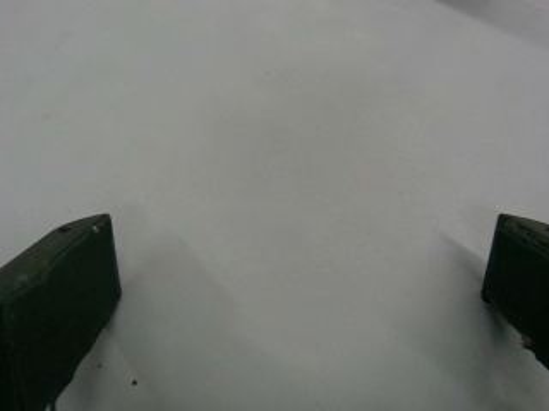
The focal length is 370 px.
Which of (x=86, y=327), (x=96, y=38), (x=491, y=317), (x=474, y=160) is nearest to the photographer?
(x=86, y=327)

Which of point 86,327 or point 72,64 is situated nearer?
point 86,327

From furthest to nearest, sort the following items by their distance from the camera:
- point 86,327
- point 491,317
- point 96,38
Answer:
1. point 96,38
2. point 491,317
3. point 86,327

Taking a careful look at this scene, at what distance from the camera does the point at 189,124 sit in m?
0.119

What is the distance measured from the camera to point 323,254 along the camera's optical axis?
101mm

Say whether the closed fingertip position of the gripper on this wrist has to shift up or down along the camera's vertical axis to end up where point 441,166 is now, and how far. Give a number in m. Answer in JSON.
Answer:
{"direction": "up", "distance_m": 0.018}

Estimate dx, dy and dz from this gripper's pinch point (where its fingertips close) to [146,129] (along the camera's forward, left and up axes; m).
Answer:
(0.005, 0.047, 0.031)

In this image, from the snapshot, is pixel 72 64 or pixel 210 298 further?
pixel 72 64

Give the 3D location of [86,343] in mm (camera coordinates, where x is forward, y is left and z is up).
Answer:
(71, 36, -27)

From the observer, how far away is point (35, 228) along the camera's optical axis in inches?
4.03

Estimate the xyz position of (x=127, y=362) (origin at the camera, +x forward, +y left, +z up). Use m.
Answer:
(0.088, 0.035, -0.037)

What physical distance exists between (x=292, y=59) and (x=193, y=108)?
4.0 cm

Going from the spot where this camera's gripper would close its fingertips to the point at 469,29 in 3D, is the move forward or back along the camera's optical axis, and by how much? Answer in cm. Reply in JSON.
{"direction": "forward", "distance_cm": 2.7}

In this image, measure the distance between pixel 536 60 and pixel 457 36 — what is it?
2.8 cm

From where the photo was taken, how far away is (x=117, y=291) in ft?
0.304

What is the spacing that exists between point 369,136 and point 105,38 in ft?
0.336

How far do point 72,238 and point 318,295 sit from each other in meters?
0.058

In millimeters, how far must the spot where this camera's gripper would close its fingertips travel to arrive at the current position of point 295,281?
20

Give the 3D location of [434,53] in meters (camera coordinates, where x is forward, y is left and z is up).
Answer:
(0.134, -0.057, 0.054)

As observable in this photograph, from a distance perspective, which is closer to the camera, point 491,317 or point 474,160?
point 491,317

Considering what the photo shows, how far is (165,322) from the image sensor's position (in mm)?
92

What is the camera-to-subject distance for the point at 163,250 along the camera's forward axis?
0.100 meters

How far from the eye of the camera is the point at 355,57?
0.133 metres

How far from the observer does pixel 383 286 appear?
9.7 cm

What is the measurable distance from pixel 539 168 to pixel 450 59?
0.049 metres

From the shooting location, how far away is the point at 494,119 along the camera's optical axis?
0.399 feet

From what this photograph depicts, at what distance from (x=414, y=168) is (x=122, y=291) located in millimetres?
89
